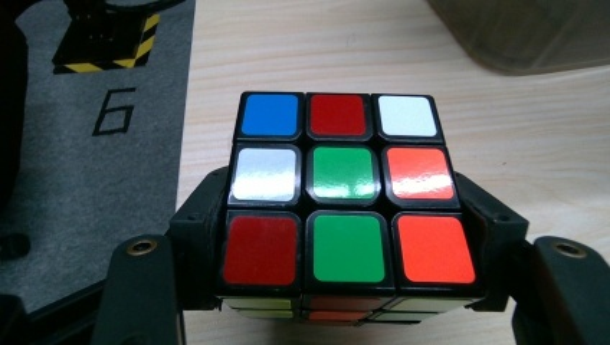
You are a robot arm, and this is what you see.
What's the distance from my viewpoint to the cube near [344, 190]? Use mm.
73 millimeters.
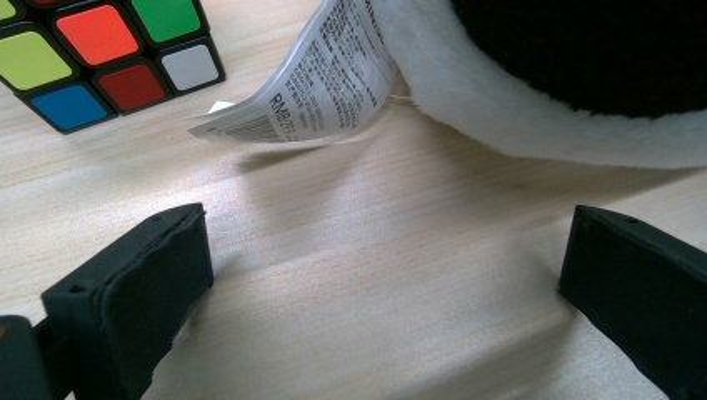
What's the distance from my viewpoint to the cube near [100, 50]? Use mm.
101 millimeters.
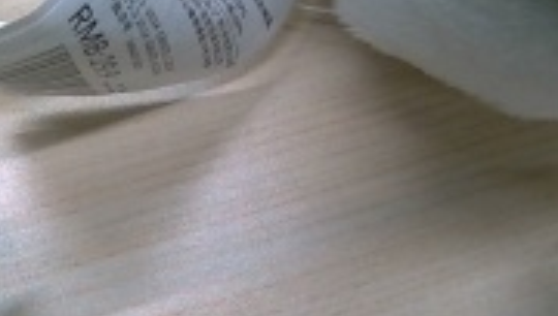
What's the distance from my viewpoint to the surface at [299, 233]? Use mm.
105 millimeters.
